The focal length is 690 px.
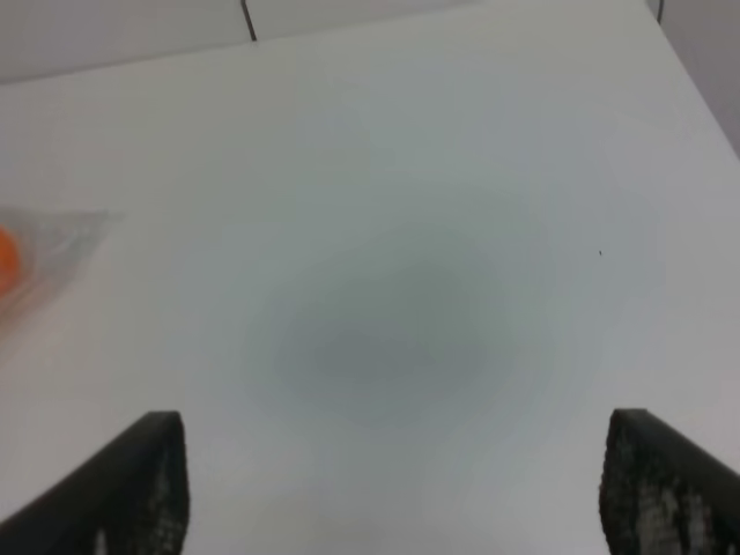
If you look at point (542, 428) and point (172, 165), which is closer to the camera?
point (542, 428)

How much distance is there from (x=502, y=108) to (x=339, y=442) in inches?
12.42

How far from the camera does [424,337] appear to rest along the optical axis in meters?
0.437

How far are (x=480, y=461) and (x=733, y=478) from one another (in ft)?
0.947

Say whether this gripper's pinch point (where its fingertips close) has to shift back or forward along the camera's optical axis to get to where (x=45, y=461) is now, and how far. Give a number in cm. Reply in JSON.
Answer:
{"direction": "back", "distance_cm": 2.2}

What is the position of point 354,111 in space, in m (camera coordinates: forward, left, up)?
(0.595, 0.011, 0.145)

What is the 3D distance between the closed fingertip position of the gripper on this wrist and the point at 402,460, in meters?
0.276

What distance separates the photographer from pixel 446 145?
0.551 meters

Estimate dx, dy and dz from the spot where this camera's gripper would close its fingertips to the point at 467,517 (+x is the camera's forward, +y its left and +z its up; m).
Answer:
(0.242, -0.047, -0.091)

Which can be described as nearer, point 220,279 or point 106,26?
point 220,279

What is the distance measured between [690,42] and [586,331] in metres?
0.390

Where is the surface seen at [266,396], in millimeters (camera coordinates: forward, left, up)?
(426, 62, -70)

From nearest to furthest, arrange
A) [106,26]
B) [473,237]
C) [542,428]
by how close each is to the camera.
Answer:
1. [542,428]
2. [473,237]
3. [106,26]

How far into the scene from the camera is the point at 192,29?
2.198ft

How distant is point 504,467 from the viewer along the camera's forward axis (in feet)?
1.232

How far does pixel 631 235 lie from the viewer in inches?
18.34

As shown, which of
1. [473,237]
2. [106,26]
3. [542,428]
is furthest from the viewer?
[106,26]

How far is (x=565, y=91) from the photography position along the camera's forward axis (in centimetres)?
57.2

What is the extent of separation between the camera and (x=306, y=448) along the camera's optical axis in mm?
399

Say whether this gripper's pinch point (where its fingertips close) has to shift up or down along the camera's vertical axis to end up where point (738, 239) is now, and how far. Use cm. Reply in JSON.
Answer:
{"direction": "up", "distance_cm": 5.8}

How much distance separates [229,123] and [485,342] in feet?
1.037

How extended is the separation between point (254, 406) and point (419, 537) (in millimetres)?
127

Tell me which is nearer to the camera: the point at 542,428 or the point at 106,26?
the point at 542,428

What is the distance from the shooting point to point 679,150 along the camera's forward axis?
0.511 metres

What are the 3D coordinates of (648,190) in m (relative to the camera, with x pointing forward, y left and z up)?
(0.490, -0.196, 0.064)

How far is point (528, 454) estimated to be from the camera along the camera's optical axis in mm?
378

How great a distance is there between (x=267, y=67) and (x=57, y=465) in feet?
1.979
